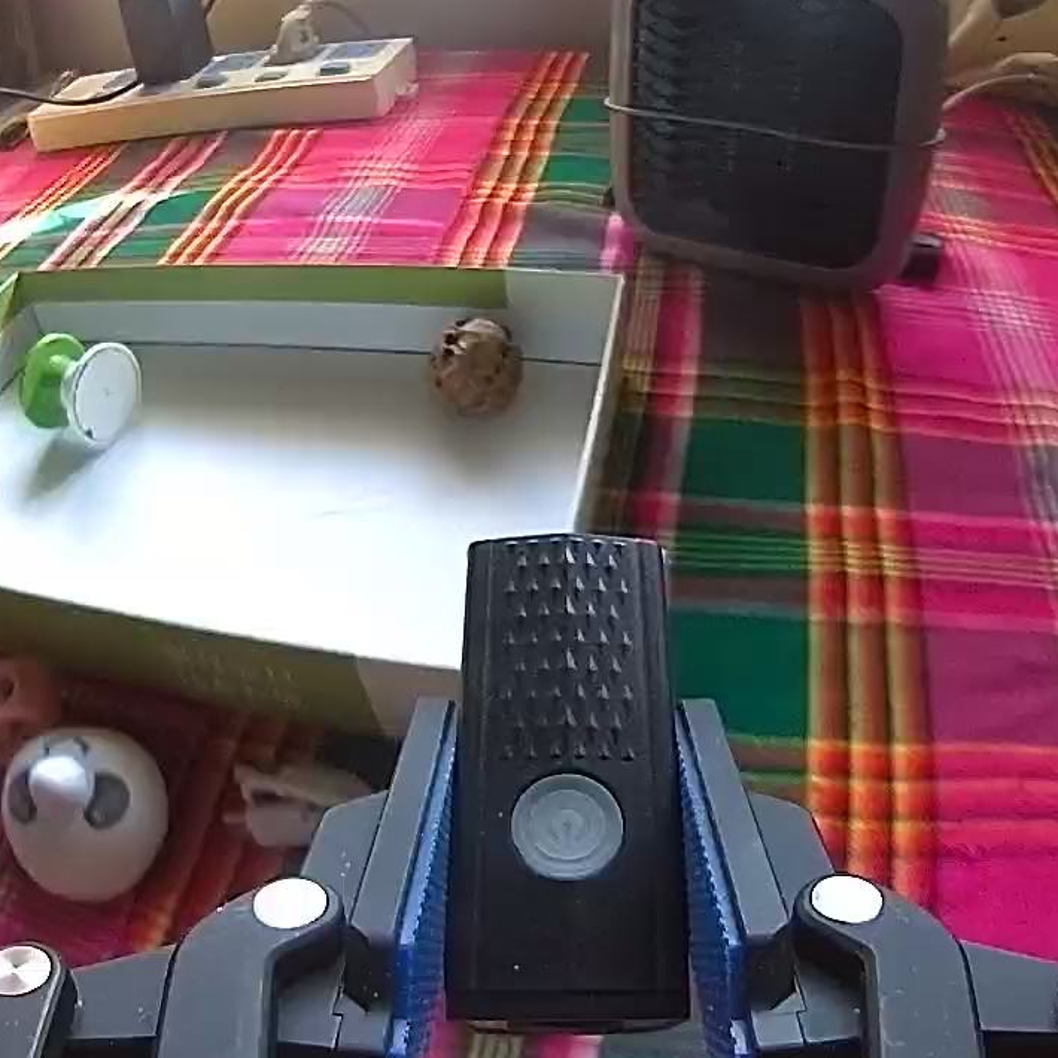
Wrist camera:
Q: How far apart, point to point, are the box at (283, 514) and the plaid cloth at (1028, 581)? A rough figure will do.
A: about 214 mm
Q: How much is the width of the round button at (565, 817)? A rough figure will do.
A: about 13 mm
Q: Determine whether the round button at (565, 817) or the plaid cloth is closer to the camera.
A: the round button
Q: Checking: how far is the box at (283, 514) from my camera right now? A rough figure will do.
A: about 261 mm
